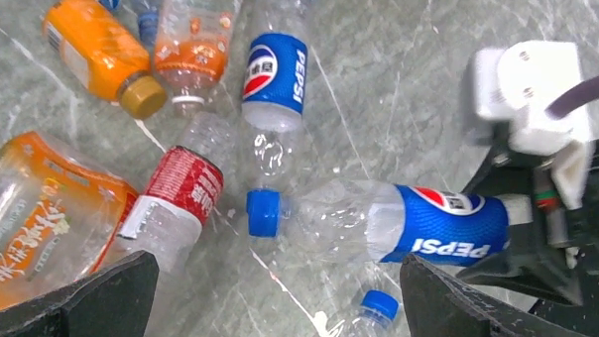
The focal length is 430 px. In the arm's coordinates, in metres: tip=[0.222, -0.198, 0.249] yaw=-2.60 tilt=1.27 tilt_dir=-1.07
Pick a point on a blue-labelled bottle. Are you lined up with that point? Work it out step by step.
Blue-labelled bottle: pixel (352, 220)
Where the gripper would land if lowered straight down: (248, 332)
Offset right in the image ≈ 0.055 m
Offset up in the image ≈ 0.054 m
Image right, in the arm's axes = (cos(yaw), sin(yaw)) = (cos(-2.60), sin(-2.60)) = (-0.857, -0.516)
Image up, in the arm's axes = (-sin(yaw), cos(yaw)) = (0.516, -0.857)
Move = offset right * image right + offset up * image up = 0.055 * (-0.857, -0.516) + 0.054 * (0.516, -0.857) = (-0.019, -0.075) m
Goal = tip + move = (0.222, -0.198) + (-0.019, -0.075) = (0.203, -0.273) m
Distance to move = sqrt((-0.019)^2 + (-0.075)^2) = 0.077 m
Lined up (within 0.02 m)? 0.077 >= 0.02, so no
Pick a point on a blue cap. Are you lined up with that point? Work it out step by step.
Blue cap: pixel (378, 301)
Where the gripper would land if lowered straight down: (248, 332)
Offset right in the image ≈ 0.106 m
Offset up in the image ≈ 0.025 m
Image right, in the arm's axes = (cos(yaw), sin(yaw)) = (cos(-2.60), sin(-2.60)) = (-0.857, -0.516)
Image up, in the arm's axes = (-sin(yaw), cos(yaw)) = (0.516, -0.857)
Move = offset right * image right + offset up * image up = 0.106 * (-0.857, -0.516) + 0.025 * (0.516, -0.857) = (-0.078, -0.076) m
Goal = tip + move = (0.222, -0.198) + (-0.078, -0.076) = (0.144, -0.274) m
Distance to move = sqrt((-0.078)^2 + (-0.076)^2) = 0.109 m
Lined up (within 0.02 m)? 0.109 >= 0.02, so no
